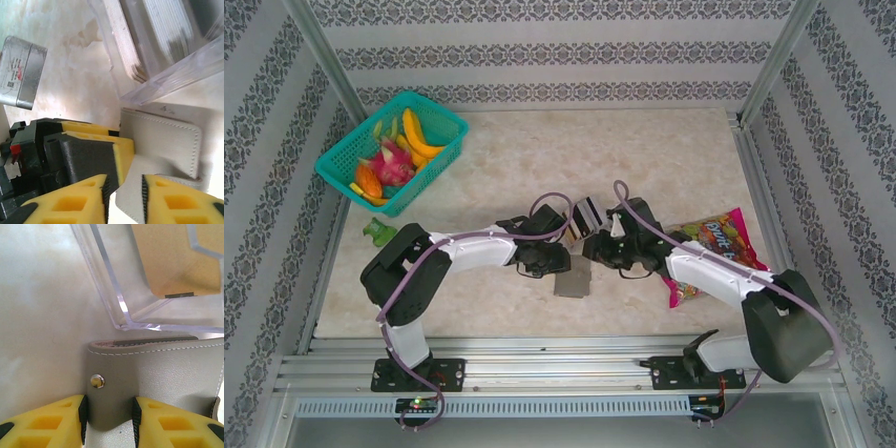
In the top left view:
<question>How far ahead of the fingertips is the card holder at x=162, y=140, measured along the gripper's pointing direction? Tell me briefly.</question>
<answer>Approx. 5.8 centimetres.</answer>
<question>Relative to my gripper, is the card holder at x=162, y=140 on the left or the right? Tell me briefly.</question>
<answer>Looks like right.</answer>
